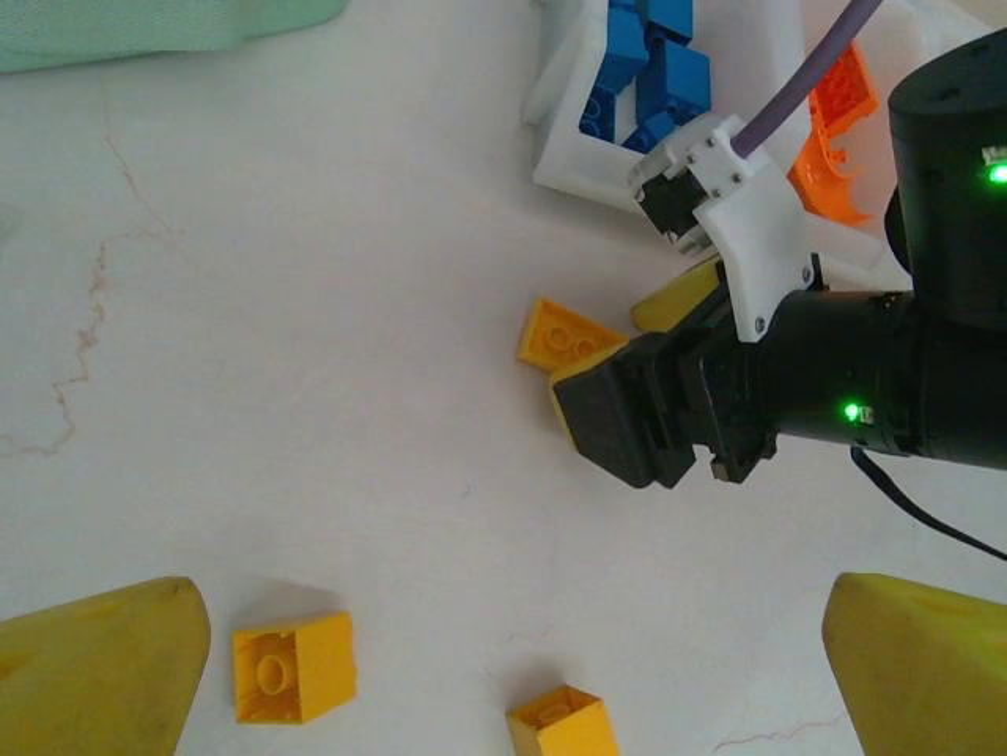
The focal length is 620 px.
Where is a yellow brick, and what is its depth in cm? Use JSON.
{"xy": [295, 670], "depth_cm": 21.9}
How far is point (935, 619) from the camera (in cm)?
7.3
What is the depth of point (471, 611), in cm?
26.9
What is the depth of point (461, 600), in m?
0.268
